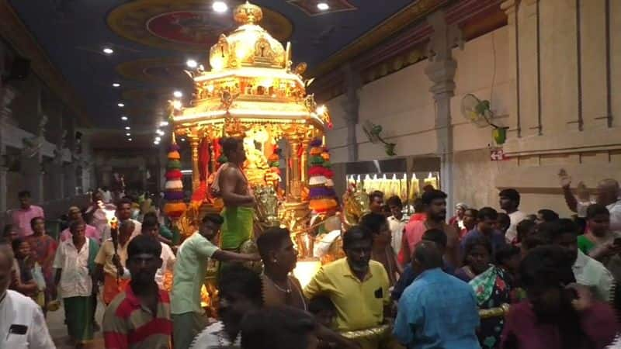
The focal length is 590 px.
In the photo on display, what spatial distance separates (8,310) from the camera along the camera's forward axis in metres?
2.62

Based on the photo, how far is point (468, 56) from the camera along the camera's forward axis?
10.0 m

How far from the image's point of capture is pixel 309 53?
13953mm

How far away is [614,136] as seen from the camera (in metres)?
6.47

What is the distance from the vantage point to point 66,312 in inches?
248

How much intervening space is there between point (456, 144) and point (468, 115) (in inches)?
35.9

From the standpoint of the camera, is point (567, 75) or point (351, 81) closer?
point (567, 75)

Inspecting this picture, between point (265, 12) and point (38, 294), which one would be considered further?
point (265, 12)

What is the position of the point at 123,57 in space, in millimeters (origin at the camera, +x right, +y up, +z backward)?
(-4340, 2705, -13594)

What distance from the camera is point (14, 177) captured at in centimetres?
1511

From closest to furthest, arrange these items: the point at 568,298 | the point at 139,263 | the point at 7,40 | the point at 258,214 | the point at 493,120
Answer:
the point at 568,298 → the point at 139,263 → the point at 258,214 → the point at 493,120 → the point at 7,40

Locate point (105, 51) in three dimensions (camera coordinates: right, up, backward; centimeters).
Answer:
(-453, 271, -1295)

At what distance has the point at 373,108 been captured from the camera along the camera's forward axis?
1377 centimetres

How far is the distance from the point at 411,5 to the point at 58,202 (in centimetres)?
1143

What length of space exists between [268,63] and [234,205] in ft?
7.41

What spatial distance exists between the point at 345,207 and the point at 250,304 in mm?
4100

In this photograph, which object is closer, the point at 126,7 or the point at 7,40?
the point at 126,7

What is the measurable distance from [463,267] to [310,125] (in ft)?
11.1

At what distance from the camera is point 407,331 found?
3082 millimetres

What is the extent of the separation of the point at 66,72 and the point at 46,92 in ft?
9.36

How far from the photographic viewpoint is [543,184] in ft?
24.4

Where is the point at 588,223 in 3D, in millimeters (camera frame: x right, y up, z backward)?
(2131, -377, -4496)

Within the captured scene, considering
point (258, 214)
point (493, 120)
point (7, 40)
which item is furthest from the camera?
point (7, 40)
